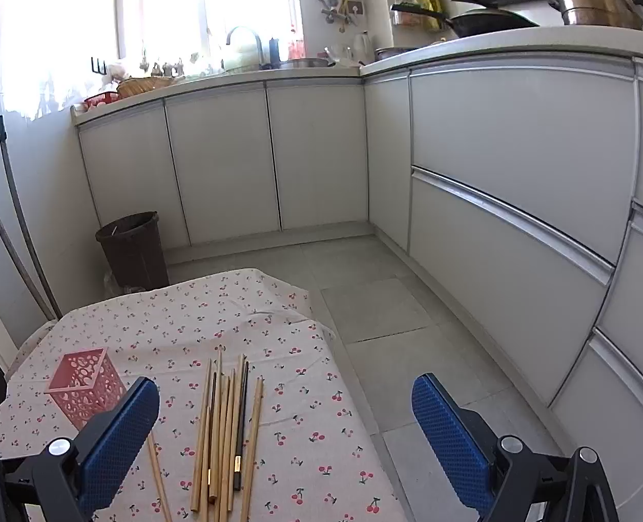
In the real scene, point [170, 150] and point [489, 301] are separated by 121.5cm, point to point.
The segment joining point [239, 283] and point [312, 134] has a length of 83.6cm.
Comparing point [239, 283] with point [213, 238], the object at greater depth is point [213, 238].
